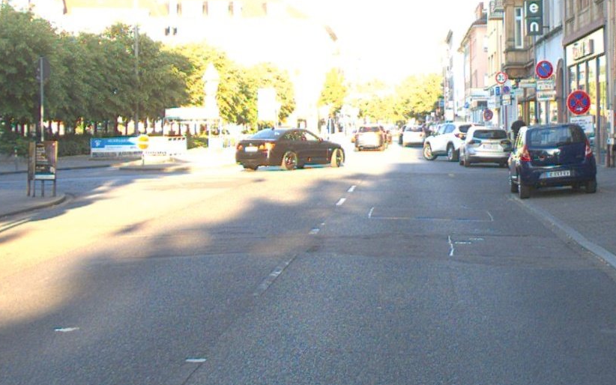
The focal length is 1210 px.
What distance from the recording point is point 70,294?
1212 cm

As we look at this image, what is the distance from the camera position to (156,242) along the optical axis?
17191 millimetres

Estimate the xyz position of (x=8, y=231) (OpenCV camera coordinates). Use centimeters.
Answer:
(-493, 61, 2077)

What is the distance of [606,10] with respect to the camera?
3797 centimetres

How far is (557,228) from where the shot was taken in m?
18.6

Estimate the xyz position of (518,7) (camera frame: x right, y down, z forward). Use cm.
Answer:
(1149, -959, 6501)

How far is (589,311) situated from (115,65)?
70.9m

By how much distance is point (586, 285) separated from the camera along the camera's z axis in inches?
470

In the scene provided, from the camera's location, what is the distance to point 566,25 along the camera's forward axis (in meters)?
48.5

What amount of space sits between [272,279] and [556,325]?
136 inches

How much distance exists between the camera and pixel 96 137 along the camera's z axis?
79.0 meters

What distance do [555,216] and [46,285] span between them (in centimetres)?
1020

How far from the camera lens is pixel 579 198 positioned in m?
24.5

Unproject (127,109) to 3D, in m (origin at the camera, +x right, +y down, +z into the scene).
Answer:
(-11.62, -5.17, 79.99)

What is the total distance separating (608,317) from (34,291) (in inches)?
227

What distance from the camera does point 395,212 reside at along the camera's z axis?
69.9 ft
